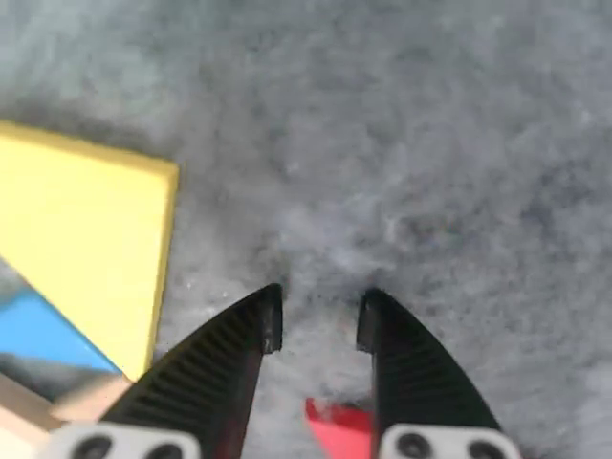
Of the point at (491, 128) and the point at (499, 354), which is a longer way from the camera?
A: the point at (499, 354)
B: the point at (491, 128)
A
Please tell me the depth of the point at (21, 223) as seen from the camera.
A: 10.4 cm
B: 4.2 cm
C: 6.6 cm
A
Measure how far the yellow triangle located at (85, 249) and the point at (21, 223) are from each other. I need it in centimeters.
1.6 cm.
Depth estimate for the yellow triangle located at (85, 249), please.
A: 18.6 cm
B: 10.6 cm
B
Camera distance of the point at (87, 128)?
A: 17.9 cm
B: 9.9 cm
B
Guess how far the point at (46, 209) is from the lens.
A: 42.3 cm
B: 10.2 cm
C: 20.8 cm
D: 5.0 cm
B
If you stretched a string from the point at (491, 128) straight to the point at (87, 128), how long would it be?
A: 9.1 cm
B: 5.3 cm
C: 3.1 cm
D: 15.7 cm
A
